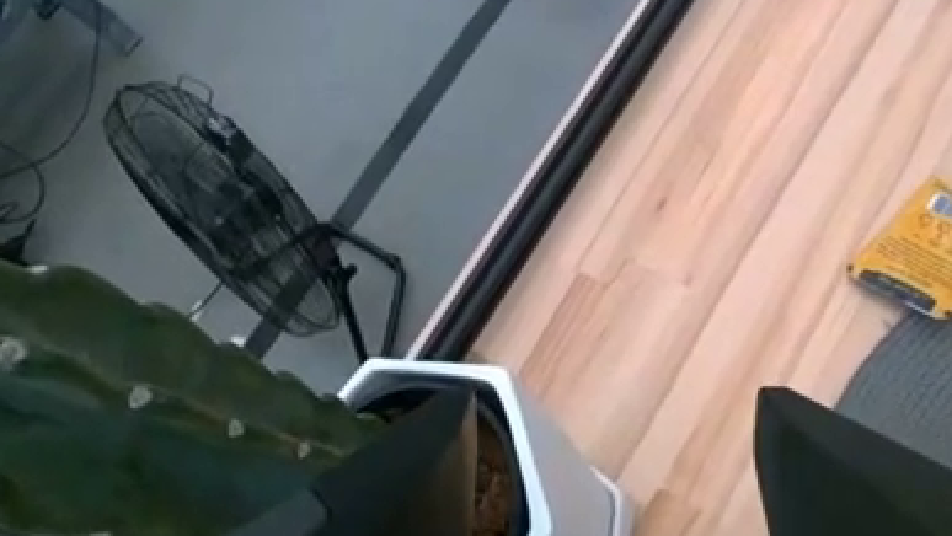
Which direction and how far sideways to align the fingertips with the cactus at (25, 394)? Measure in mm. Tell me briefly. Maybe 117 millimetres left.
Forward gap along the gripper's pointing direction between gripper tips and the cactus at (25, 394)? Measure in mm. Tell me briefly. Close to 47 millimetres.
